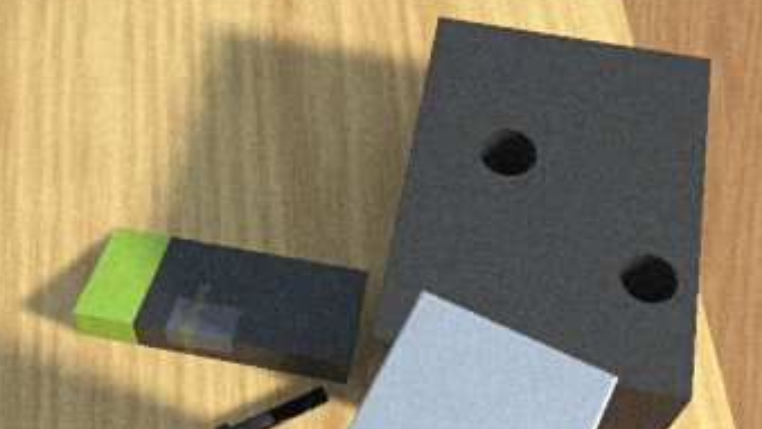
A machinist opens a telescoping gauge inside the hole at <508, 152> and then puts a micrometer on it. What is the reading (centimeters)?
Around 2.2 cm
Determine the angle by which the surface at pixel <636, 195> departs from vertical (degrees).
Around 90°
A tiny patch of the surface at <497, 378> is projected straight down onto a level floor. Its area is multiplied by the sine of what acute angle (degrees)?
Around 90°
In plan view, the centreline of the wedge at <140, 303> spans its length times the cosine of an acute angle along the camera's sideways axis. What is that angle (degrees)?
Around 9°
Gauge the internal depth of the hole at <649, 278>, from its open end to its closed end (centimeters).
Around 2.6 cm
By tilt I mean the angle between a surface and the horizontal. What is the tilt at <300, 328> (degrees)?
Around 20°
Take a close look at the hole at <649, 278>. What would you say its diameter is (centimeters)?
Around 2.0 cm
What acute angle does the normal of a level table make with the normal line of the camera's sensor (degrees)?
Around 33°
